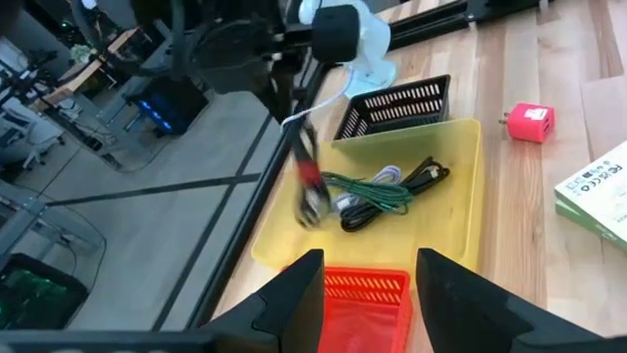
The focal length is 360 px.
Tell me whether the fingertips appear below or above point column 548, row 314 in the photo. Above
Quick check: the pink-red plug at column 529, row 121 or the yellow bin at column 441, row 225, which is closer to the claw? The yellow bin
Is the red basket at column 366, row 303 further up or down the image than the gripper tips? Down
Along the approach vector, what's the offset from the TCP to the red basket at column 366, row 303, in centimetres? 22.7 cm
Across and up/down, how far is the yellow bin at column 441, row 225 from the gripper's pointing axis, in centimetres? 10.2 cm right, then 10.7 cm down
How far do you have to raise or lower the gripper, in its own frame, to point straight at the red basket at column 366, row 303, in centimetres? 17.6 cm down
